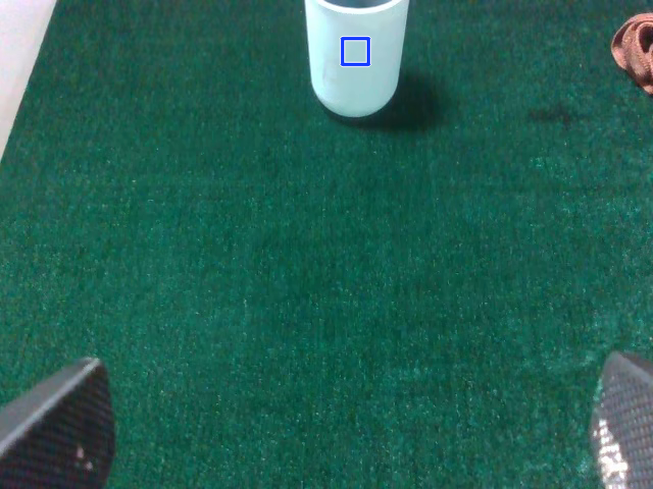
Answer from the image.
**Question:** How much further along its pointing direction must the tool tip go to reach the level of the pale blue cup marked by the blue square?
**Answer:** 12.3 inches

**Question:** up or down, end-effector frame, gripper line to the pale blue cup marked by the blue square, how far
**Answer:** 2.2 inches up

